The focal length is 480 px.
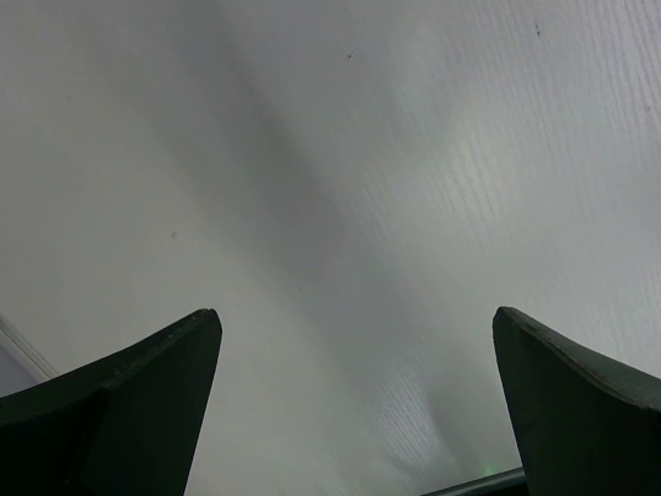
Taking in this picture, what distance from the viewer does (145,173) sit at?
0.257 metres

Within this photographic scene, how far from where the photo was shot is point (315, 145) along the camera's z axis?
0.243 meters

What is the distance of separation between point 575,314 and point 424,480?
0.169 m

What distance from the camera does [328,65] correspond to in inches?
8.88

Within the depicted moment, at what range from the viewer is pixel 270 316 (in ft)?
0.956

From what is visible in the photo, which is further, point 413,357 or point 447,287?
point 413,357

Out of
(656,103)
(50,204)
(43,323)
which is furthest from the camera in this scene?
(43,323)

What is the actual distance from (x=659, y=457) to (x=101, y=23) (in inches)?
10.20

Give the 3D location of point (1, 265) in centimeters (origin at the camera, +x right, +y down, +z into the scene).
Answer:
(-19.6, 1.1, 29.2)

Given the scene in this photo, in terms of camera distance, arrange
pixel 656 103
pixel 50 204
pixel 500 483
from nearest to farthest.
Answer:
pixel 656 103
pixel 50 204
pixel 500 483

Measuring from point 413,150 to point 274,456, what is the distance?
0.792 feet

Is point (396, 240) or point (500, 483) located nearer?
point (396, 240)

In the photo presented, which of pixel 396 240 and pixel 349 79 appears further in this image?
pixel 396 240

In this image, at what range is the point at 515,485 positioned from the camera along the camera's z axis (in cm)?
34.1

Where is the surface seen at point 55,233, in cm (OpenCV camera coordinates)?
(-15.6, -0.8, 27.8)

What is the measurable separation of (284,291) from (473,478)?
0.203m

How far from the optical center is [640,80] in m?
0.216

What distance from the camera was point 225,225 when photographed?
0.876 feet

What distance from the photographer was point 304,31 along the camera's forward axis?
22.0 centimetres

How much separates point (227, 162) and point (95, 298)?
0.415 ft

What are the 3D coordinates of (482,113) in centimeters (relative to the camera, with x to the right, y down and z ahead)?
(7.3, -6.5, 22.9)

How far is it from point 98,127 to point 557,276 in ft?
0.843

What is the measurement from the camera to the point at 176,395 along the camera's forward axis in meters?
0.116
